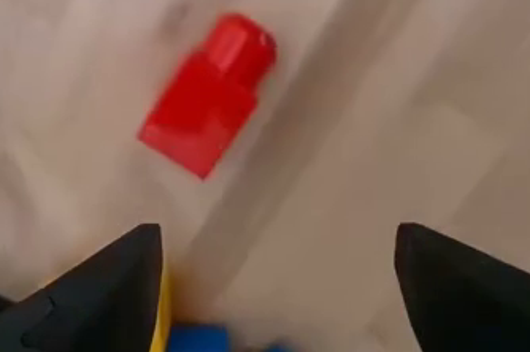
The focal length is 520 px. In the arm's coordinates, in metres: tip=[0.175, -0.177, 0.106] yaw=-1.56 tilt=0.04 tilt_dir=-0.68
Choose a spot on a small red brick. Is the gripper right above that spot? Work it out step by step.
Small red brick: at (210, 95)
Going straight down, the gripper lands at: (244, 121)
Error right in the picture ≈ -0.014 m
Error up in the picture ≈ 0.017 m
Picture right, in the arm's axes = (cos(yaw), sin(yaw)) = (cos(-1.56), sin(-1.56)) = (0.011, -1.000)
Picture up, in the arm's axes = (-sin(yaw), cos(yaw)) = (1.000, 0.011)
Move = error right · picture right + error up · picture up = -0.014 · (0.011, -1.000) + 0.017 · (1.000, 0.011) = (0.017, 0.014) m
Goal = tip + move = (0.175, -0.177) + (0.017, 0.014) = (0.192, -0.163) m
Distance to move = √(0.017² + 0.014²) = 0.022 m
Lined up (within 0.02 m)? 0.022 ≥ 0.02, so no
